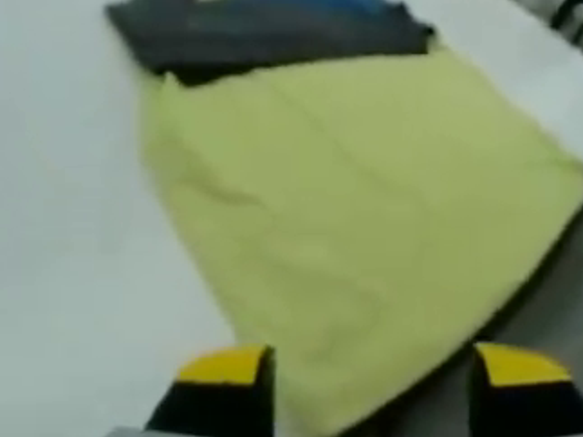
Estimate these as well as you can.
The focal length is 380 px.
| depth reading for the folded dark garment seen at (253, 26) (mm) | 322 |
| viewer distance to the yellow template sheet seen at (354, 190) (mm) | 231 |
| depth of point (455, 87) (mm) | 345 |
| point (475, 297) vs point (237, 94) nearer | point (475, 297) |
| point (509, 398) range from camera (mm) | 70 |
| spatial distance the yellow template sheet seen at (354, 190) to the folded dark garment seen at (253, 26) (mm) | 198 |
| closer one (point (262, 114), point (351, 329)) | point (351, 329) |
| point (197, 0) depth from viewpoint (mm) | 335 |
